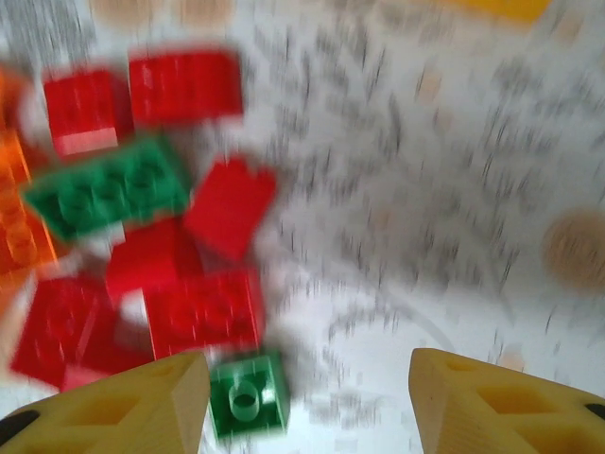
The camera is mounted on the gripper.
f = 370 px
### If the image were mirrored left-to-right, which side would the green brick at (139,182) be on relative to the red lego at (233,198), left or right?
right

### If a line-scan sensor read this frame column by column starting from the right edge, which would it capture first, the green brick at (139,182) or the red lego at (233,198)?
the red lego

